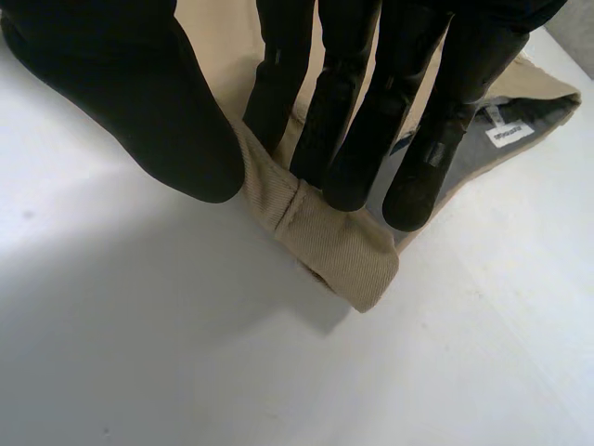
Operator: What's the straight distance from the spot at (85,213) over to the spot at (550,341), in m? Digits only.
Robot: 0.25
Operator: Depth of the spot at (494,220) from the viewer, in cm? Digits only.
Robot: 24
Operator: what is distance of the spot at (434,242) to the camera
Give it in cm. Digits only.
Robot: 20
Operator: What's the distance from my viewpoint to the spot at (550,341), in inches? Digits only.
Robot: 8
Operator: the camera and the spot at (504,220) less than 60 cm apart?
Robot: yes
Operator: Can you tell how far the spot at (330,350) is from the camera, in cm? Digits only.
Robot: 15
